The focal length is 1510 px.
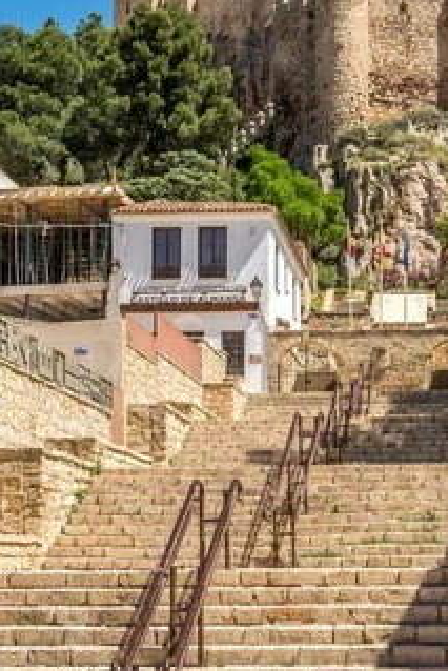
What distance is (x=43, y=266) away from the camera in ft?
114

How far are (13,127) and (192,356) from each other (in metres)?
21.0

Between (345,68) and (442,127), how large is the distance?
4795mm

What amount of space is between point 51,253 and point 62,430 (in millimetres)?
14618

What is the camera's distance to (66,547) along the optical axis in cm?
1663

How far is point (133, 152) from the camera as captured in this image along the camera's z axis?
54391 mm

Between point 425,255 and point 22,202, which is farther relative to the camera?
point 425,255

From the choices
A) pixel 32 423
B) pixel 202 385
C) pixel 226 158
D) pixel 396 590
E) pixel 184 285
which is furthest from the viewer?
pixel 226 158

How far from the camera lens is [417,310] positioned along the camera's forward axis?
48420 mm

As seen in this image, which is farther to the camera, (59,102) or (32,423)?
(59,102)

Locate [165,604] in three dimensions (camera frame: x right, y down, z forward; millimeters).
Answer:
(-475, 2163, 12400)

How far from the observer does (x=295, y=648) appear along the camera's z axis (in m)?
11.4

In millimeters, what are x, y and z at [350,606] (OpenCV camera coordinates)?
(989, 2119, 12067)

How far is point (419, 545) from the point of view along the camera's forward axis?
14.3 meters

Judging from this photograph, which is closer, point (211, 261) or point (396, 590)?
point (396, 590)

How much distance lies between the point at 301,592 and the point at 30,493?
5.39 metres

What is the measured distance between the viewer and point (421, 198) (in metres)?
58.2

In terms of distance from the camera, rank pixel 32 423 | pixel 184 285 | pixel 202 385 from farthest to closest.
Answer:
1. pixel 184 285
2. pixel 202 385
3. pixel 32 423

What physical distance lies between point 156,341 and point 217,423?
1881 mm

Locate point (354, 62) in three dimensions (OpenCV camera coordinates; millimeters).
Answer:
(5546, -11599, 63708)

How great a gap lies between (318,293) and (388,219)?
21.2 ft

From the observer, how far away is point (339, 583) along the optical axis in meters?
12.9

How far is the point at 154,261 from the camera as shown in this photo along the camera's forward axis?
3612 cm
